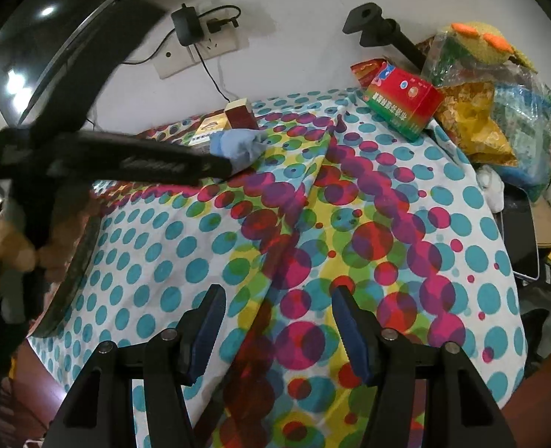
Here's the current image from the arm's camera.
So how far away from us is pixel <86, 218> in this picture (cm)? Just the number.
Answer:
24.9
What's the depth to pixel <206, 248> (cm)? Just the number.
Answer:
20.4
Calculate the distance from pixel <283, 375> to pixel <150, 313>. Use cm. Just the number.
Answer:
13.0
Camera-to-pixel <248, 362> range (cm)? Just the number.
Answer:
13.3
